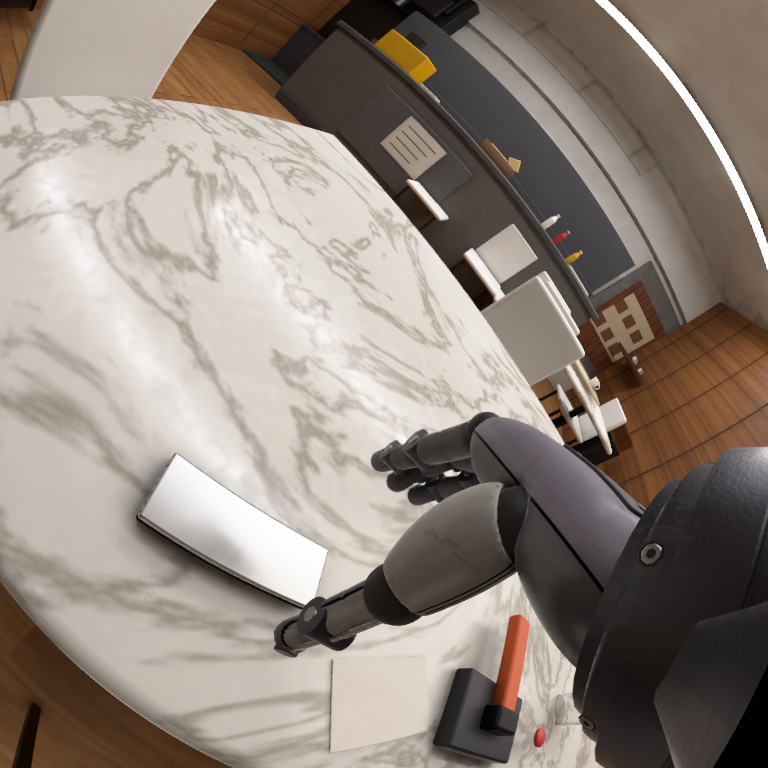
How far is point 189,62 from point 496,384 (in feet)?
12.267

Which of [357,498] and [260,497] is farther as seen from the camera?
[357,498]

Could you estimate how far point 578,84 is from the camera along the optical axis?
3.057 metres

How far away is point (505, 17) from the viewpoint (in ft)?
9.365

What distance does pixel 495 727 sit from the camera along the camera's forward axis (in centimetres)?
21.9

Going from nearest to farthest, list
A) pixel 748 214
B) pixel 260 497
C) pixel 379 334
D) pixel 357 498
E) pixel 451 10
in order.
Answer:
pixel 260 497
pixel 357 498
pixel 379 334
pixel 748 214
pixel 451 10

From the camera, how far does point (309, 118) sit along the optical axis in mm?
2889

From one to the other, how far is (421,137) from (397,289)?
293.9 centimetres

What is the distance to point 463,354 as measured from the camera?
2.202 feet

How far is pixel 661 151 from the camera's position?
2821mm

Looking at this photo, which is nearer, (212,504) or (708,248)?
(212,504)

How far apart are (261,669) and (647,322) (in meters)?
5.774

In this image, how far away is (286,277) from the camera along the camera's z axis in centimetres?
38.4

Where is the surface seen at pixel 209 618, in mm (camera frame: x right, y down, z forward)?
(-107, 143, 168)

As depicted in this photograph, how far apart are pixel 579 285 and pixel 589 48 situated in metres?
3.165

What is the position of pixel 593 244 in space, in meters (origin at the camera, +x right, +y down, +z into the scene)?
(2.271, -1.512, 3.225)

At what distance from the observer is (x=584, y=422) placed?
303.8 cm

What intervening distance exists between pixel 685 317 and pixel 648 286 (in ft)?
2.567

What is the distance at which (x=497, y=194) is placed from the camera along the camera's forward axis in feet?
8.999

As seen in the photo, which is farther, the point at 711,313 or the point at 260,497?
the point at 711,313

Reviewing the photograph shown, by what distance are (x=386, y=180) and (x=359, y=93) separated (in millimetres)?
984

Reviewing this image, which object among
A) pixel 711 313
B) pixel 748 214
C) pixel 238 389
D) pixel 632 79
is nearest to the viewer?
pixel 238 389

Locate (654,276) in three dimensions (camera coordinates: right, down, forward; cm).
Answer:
(386.0, -153.4, 393.9)
